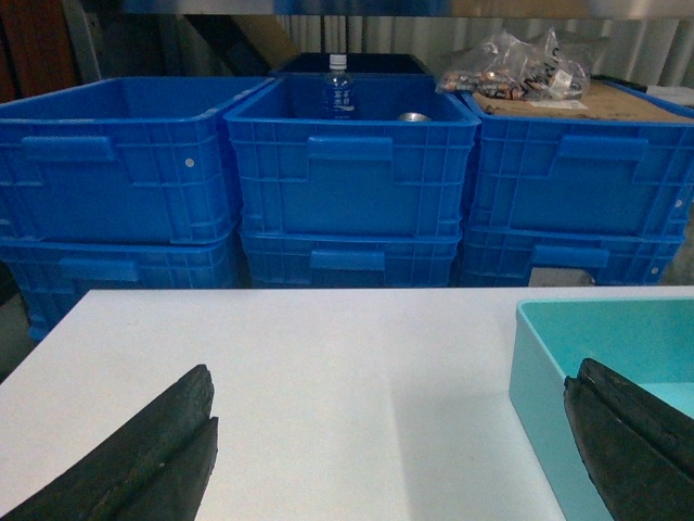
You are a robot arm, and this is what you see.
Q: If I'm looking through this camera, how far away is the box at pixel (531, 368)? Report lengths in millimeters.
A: 355
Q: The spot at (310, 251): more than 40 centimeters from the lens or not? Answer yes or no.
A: Yes.
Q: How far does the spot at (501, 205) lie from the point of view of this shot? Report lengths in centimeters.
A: 62.2
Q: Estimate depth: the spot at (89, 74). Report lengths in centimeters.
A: 87.3
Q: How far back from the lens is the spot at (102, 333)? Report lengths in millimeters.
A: 504
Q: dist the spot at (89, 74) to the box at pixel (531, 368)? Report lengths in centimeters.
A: 97.6
